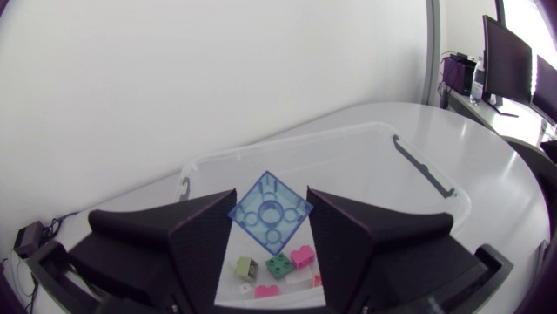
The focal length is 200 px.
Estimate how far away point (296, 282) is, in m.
0.24
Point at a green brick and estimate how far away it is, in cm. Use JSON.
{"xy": [279, 265], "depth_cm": 24.9}
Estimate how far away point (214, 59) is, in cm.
45.1
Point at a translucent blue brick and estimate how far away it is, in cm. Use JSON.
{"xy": [270, 214], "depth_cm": 9.1}
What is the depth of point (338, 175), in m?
0.27
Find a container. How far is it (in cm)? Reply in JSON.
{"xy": [287, 145], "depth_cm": 24.6}
